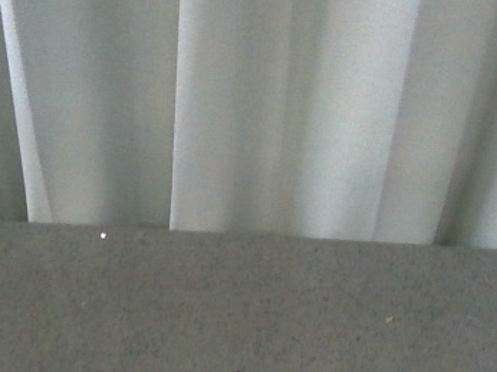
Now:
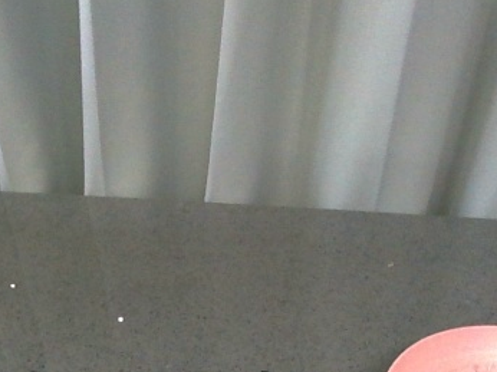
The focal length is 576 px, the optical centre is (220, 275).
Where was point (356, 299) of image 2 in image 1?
[345, 371]
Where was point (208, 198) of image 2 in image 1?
[174, 225]
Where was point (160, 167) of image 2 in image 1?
[115, 189]
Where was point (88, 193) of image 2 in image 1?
[32, 219]
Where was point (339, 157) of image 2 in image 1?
[328, 178]
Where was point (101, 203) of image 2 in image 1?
[45, 232]
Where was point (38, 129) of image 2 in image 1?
out of view
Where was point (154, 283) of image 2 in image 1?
[95, 348]
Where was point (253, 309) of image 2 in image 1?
out of view
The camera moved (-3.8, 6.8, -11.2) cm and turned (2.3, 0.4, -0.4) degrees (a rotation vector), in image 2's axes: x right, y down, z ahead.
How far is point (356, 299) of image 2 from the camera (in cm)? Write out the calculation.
Match in image 1: (345, 371)
Lens distortion: small
With the camera's turn undone = (345, 371) rotated by (-2.3, -0.4, 0.4) degrees = (341, 396)
Parallax in y = 396 - 299 = 97 px
Pixels from centre = 396 - 275 = 121 px
Depth = (focal length · move down - pixels from centre · move ahead) / parallax = (576 · 6.8 - 121 · (-11.2)) / 97 = (3916.8 - (-1355.2)) / 97 = 5272 / 97 = 54.4 cm
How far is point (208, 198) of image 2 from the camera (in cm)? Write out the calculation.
Match in image 1: (174, 225)
Lens distortion: small
With the camera's turn undone = (174, 225) rotated by (-2.3, -0.4, 0.4) degrees = (170, 248)
Parallax in y = 248 - 198 = 50 px
Pixels from centre = 248 - 275 = -27 px
Depth = (focal length · move down - pixels from centre · move ahead) / parallax = (576 · 6.8 - (-27) · (-11.2)) / 50 = (3916.8 - 302.4) / 50 = 3614.4 / 50 = 72.3 cm
